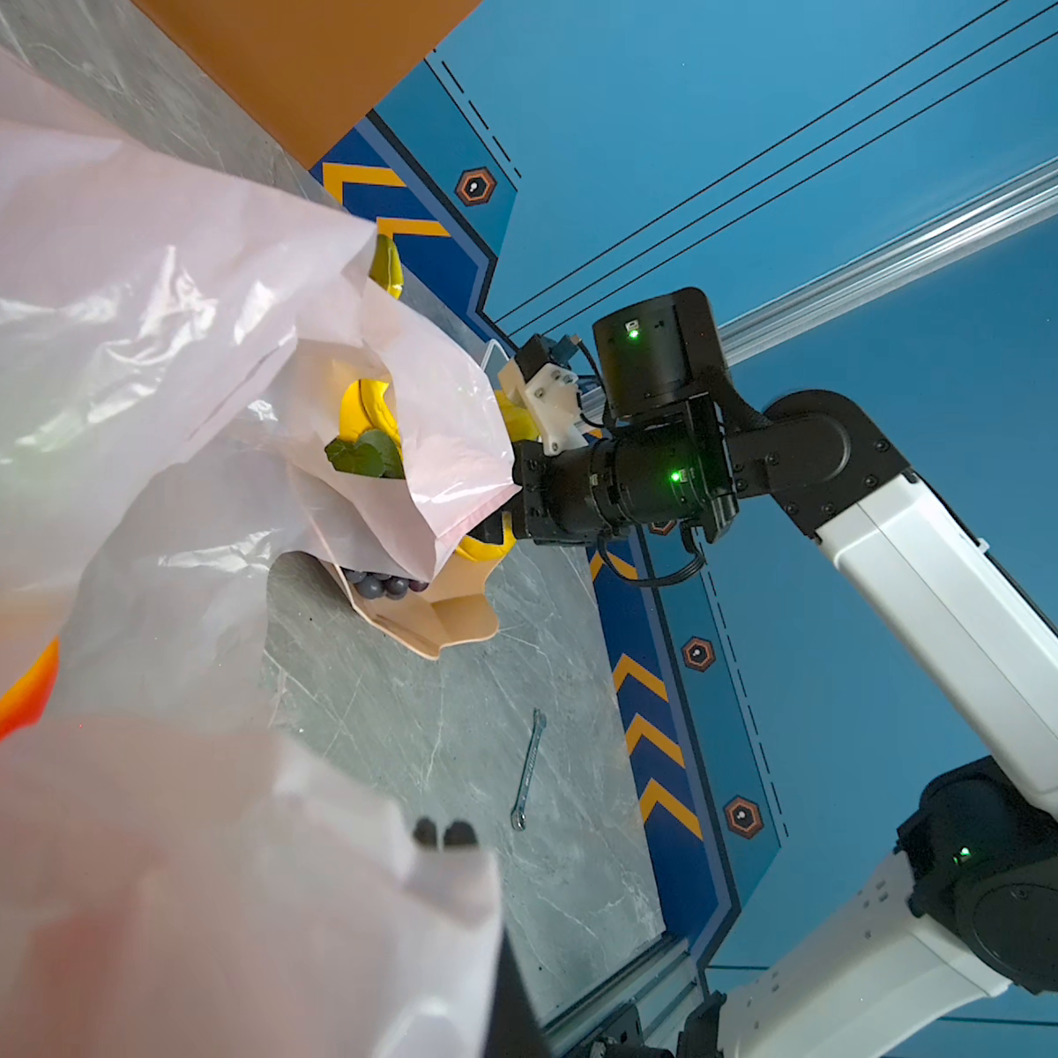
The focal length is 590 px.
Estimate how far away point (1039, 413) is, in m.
0.68
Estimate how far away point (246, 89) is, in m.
0.55
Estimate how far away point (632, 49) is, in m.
0.56
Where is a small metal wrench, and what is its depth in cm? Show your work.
Location: (539, 721)
Edges: (516, 830), (540, 711)
Apparent size = sqrt((540 - 516)**2 + (830 - 711)**2) = 121 px
Actual size ~ 11.9 cm
Distance from the camera = focal length * actual size / apparent size = 590 * 11.9 / 121 = 58.0 cm
